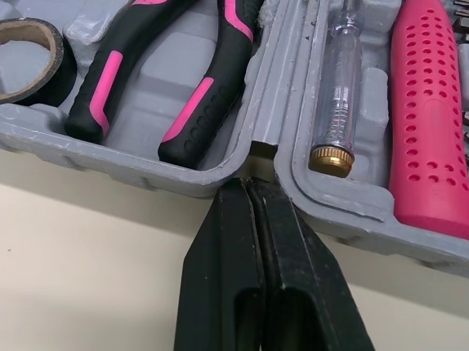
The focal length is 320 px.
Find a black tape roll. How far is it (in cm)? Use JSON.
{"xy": [50, 89], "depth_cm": 10.7}
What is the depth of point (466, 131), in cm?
11.1
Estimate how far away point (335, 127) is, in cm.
10.1
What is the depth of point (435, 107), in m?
0.10
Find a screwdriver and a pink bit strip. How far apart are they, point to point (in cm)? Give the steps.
Screwdriver: at (430, 185), depth ~ 9.0 cm
Pink bit strip: at (103, 90), depth ~ 10.1 cm
Difference in the image plane ~ 10.0 cm
Depth difference = 10.1 - 9.0 = 1.1 cm
Total distance = sqrt(difference in the image plane**2 + depth difference**2) = sqrt(10.0**2 + 1.1**2) = 10.1 cm
